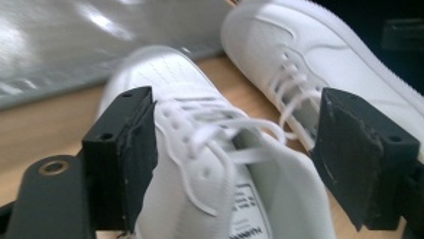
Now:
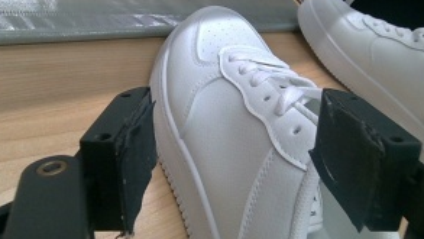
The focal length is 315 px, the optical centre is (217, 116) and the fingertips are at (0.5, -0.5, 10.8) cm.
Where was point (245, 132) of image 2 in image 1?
[166, 179]
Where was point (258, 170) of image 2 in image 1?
[177, 219]
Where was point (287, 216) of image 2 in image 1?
out of view
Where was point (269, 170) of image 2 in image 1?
[185, 219]
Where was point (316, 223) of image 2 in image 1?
out of view
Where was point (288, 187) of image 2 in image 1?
[201, 236]
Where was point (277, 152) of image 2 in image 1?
[190, 200]
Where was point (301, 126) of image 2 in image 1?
[209, 169]
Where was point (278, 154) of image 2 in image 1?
[191, 201]
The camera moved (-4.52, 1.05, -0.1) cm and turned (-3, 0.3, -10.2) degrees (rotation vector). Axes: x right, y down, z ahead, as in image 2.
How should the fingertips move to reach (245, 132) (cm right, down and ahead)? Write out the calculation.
In image 1: (166, 179)
Lens distortion: small
With the camera's turn undone = (166, 179) rotated by (3, -0.3, 10.2) degrees = (156, 152)
Disparity in x = 156 - 245 = -89 px
Pixels from centre = 156 - 217 = -61 px
Depth = (focal length * move right - pixels from centre * move ahead) / disparity = (315 * (-4.52) - (-61) * (-0.1)) / (-89) = (-1423.8 - 6.1) / (-89) = -1429.9 / (-89) = 16.1 cm
Right of the camera = (x - centre x) * depth / focal length = (245 - 217) * 16.1 / 315 = 1.4 cm
Down from the camera = (y - centre y) * depth / focal length = (132 - 116) * 16.1 / 315 = 0.8 cm
Offset = (right, down, depth) - fingertips = (1.4, 0.8, 16.1) - (0.5, -0.5, 10.8) = (0.9, 1.3, 5.3) cm
Between the fingers? no
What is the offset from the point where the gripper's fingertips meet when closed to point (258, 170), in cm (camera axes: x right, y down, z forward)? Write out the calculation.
In image 1: (177, 219)
Lens distortion: small
With the camera's turn undone = (177, 219) rotated by (3, -0.3, 10.2) degrees = (160, 193)
Disparity in x = 160 - 258 = -98 px
Pixels from centre = 160 - 217 = -57 px
Depth = (focal length * move right - pixels from centre * move ahead) / disparity = (315 * (-4.52) - (-57) * (-0.1)) / (-98) = (-1423.8 - 5.7) / (-98) = -1429.5 / (-98) = 14.6 cm
Right of the camera = (x - centre x) * depth / focal length = (258 - 217) * 14.6 / 315 = 1.9 cm
Down from the camera = (y - centre y) * depth / focal length = (170 - 116) * 14.6 / 315 = 2.5 cm
Offset = (right, down, depth) - fingertips = (1.9, 2.5, 14.6) - (0.5, -0.5, 10.8) = (1.4, 3.0, 3.8) cm
Between the fingers? no
